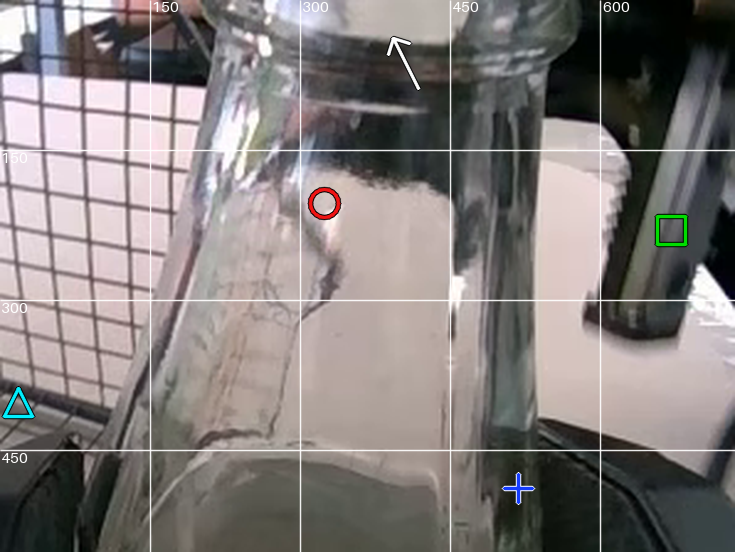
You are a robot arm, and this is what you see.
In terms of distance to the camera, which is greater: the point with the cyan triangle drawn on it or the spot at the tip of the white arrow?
The farther one is the point with the cyan triangle drawn on it.
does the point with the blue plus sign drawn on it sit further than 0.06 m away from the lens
Yes
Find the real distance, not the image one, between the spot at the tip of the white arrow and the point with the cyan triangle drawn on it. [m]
Somewhere around 0.241 m.
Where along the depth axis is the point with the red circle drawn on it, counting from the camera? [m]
About 0.084 m.
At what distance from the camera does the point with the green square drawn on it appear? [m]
Close to 0.149 m.
